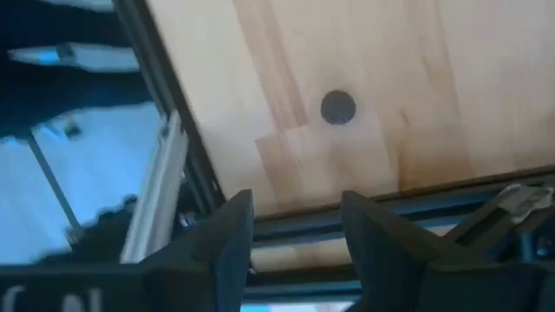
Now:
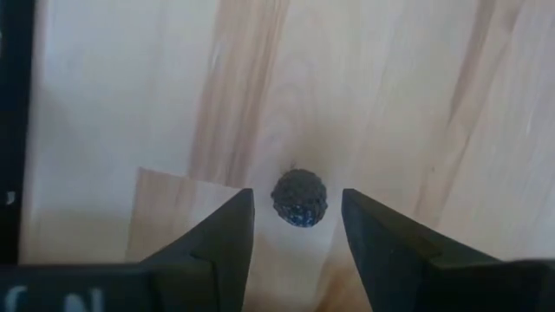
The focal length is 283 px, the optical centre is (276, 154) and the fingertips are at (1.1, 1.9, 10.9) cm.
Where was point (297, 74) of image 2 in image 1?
[297, 42]
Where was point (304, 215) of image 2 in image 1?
[343, 116]
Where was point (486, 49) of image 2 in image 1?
out of view
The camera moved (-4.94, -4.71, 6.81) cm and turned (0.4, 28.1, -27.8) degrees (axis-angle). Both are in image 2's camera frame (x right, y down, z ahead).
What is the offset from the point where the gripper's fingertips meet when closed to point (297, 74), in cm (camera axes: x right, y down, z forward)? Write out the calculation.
Match in image 1: (297, 42)
Lens distortion: small
Without the rotation = (297, 42) rotated by (-0.4, -28.1, 27.8) degrees = (211, 29)
Parallax in x = 211 - 297 = -86 px
Pixels from centre = 211 - 276 = -65 px
Depth = (focal length * move right - pixels from centre * move ahead) / parallax = (283 * (-4.94) - (-65) * 6.81) / (-86) = (-1398.02 - (-442.65)) / (-86) = -955.37 / (-86) = 11.1 cm
Right of the camera = (x - centre x) * depth / focal length = (297 - 276) * 11.1 / 283 = 0.8 cm
Down from the camera = (y - centre y) * depth / focal length = (74 - 154) * 11.1 / 283 = -3.1 cm
From the fingertips = (right, down, depth) - fingertips = (0.8, -3.1, 11.1) - (1.1, 1.9, 10.9) = (-0.3, -5.0, 0.2) cm
If I closed now, would that point be between the fingertips? no
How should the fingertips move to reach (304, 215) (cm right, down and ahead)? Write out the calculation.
Match in image 1: (343, 116)
Lens distortion: small
Without the rotation = (343, 116) rotated by (-0.4, -28.1, 27.8) degrees = (217, 120)
Parallax in y = 120 - 215 = -95 px
Pixels from centre = 120 - 154 = -34 px
Depth = (focal length * move down - pixels from centre * move ahead) / parallax = (283 * (-4.71) - (-34) * 6.81) / (-95) = (-1332.93 - (-231.54)) / (-95) = -1101.39 / (-95) = 11.6 cm
Right of the camera = (x - centre x) * depth / focal length = (304 - 276) * 11.6 / 283 = 1.1 cm
Down from the camera = (y - centre y) * depth / focal length = (215 - 154) * 11.6 / 283 = 2.5 cm
From the fingertips = (right, down, depth) - fingertips = (1.1, 2.5, 11.6) - (1.1, 1.9, 10.9) = (0.0, 0.6, 0.7) cm
If I closed now, would that point be between the fingertips? yes
